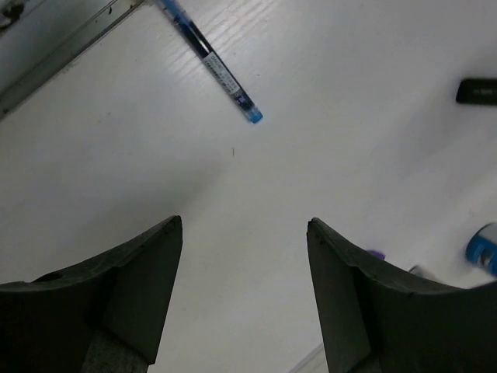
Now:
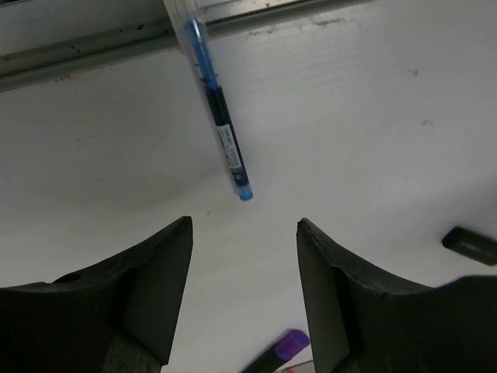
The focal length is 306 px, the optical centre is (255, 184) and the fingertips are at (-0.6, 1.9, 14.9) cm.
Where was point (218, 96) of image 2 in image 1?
[193, 29]
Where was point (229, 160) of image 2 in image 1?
[227, 86]
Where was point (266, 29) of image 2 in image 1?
out of view
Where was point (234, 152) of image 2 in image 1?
[228, 76]
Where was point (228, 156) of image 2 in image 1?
[225, 83]
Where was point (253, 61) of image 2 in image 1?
out of view
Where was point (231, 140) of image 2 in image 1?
[221, 66]
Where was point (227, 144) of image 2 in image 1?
[219, 71]
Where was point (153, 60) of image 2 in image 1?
[130, 22]
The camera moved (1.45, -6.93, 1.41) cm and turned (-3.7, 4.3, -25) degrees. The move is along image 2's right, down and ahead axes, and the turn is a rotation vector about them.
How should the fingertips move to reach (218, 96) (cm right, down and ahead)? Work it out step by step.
In image 1: (193, 29)
Lens distortion: small
Corrected for the turn = (193, 29) rotated by (3.7, -4.3, 25) degrees = (246, -15)
Shift in y = -15 - 96 = -111 px
Pixels from centre = -15 - 184 = -199 px
Depth = (focal length × move down - pixels from centre × move ahead) / shift = (306 × (-6.93) - (-199) × 1.41) / (-111) = (-2120.58 - (-280.59)) / (-111) = -1839.99 / (-111) = 16.6 cm
Right of the camera = (x - centre x) × depth / focal length = (218 - 255) × 16.6 / 306 = -2.0 cm
Down from the camera = (y - centre y) × depth / focal length = (96 - 184) × 16.6 / 306 = -4.8 cm
From the fingertips = (right, down, depth) - fingertips = (-2.0, -4.8, 16.6) - (-0.6, 1.9, 14.9) = (-1.4, -6.7, 1.7) cm
Between the fingers? no
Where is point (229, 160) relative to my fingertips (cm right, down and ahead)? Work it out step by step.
In image 1: (227, 86)
Lens distortion: small
Corrected for the turn = (227, 86) rotated by (3.7, -4.3, 25) degrees = (253, 56)
Shift in y = 56 - 160 = -104 px
Pixels from centre = 56 - 184 = -128 px
Depth = (focal length × move down - pixels from centre × move ahead) / shift = (306 × (-6.93) - (-128) × 1.41) / (-104) = (-2120.58 - (-180.48)) / (-104) = -1940.1 / (-104) = 18.7 cm
Right of the camera = (x - centre x) × depth / focal length = (229 - 255) × 18.7 / 306 = -1.6 cm
Down from the camera = (y - centre y) × depth / focal length = (160 - 184) × 18.7 / 306 = -1.5 cm
From the fingertips = (right, down, depth) - fingertips = (-1.6, -1.5, 18.7) - (-0.6, 1.9, 14.9) = (-1.0, -3.4, 3.8) cm
Between the fingers? no
